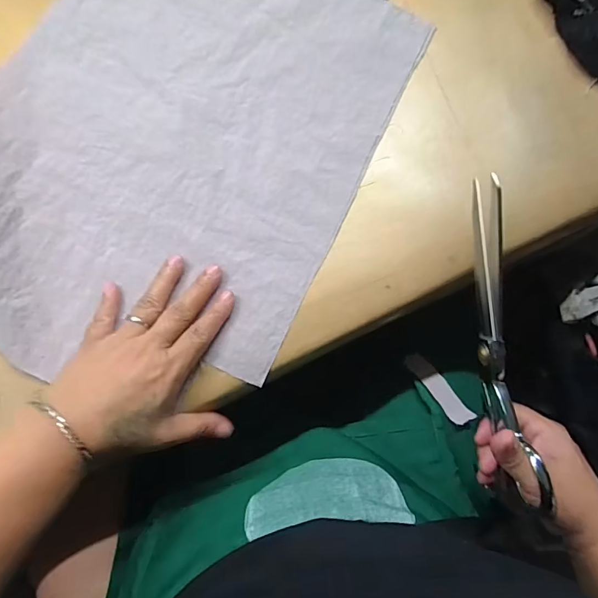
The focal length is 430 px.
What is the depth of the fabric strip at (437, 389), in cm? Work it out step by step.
Edge pixels: (408, 355), (468, 423)
Actual size across the view: about 9.2 cm
Size in pixels = sqrt((468 - 408)^2 + (423 - 355)^2) = 91 px
Depth = focal length * actual size / size in pixels = 430 * 9.2 / 91 = 43.5 cm
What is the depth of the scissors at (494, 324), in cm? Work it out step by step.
Edge pixels: (491, 172), (549, 515)
Actual size across the view: about 24.3 cm
Size in pixels = sqrt((549 - 491)^2 + (515 - 172)^2) = 348 px
Depth = focal length * actual size / size in pixels = 430 * 24.3 / 348 = 30.0 cm
